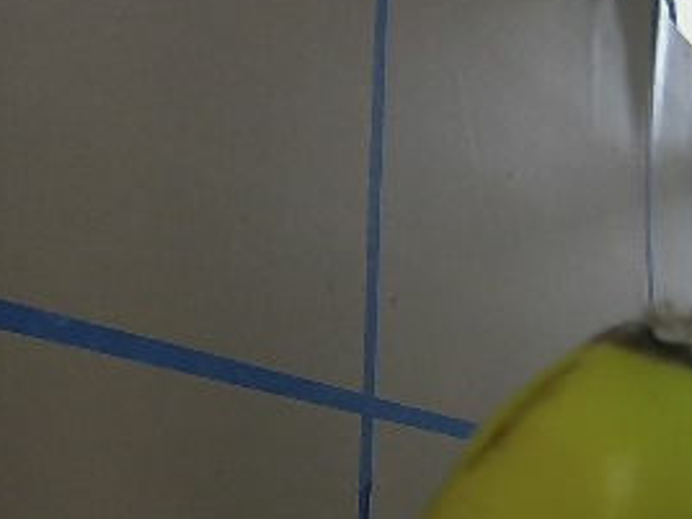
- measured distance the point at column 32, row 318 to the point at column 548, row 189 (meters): 0.460
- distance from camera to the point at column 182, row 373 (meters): 0.472
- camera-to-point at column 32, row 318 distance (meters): 0.410
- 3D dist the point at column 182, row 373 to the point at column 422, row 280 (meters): 0.202
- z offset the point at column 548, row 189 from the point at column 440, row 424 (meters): 0.154
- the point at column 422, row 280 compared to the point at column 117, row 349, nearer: point at column 117, row 349
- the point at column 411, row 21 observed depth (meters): 0.659
